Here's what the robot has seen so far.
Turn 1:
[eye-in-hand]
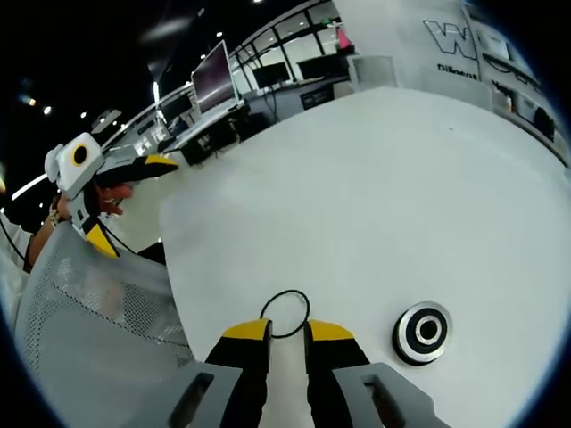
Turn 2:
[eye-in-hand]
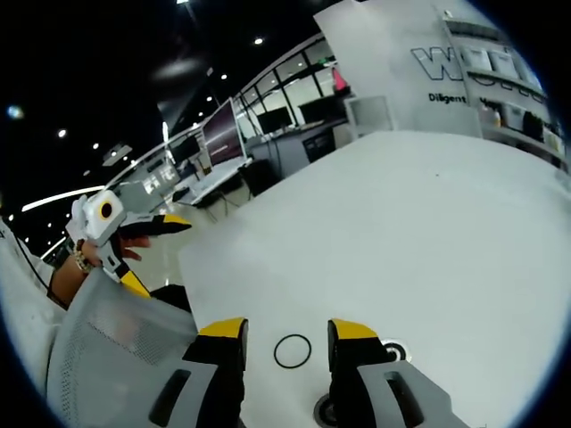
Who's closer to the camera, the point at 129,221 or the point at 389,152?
It's the point at 129,221.

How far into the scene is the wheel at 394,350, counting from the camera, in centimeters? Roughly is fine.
Depth: 12 centimeters.

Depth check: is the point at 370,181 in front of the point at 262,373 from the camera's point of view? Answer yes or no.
no

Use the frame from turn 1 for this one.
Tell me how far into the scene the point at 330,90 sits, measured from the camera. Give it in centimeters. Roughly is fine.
Depth: 176 centimeters.

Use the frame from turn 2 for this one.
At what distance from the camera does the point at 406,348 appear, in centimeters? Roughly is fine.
Depth: 12 centimeters.

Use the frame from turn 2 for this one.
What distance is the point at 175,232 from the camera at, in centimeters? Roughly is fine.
26 centimeters or so.

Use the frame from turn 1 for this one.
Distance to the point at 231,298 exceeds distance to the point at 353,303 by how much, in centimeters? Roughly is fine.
By about 4 centimeters.

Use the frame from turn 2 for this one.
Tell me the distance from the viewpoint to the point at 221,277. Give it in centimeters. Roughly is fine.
34 centimeters or so.

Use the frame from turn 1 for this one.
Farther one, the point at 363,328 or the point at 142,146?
The point at 142,146, it's more distant.

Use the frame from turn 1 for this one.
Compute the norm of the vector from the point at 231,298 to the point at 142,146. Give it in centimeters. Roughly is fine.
Close to 594 centimeters.

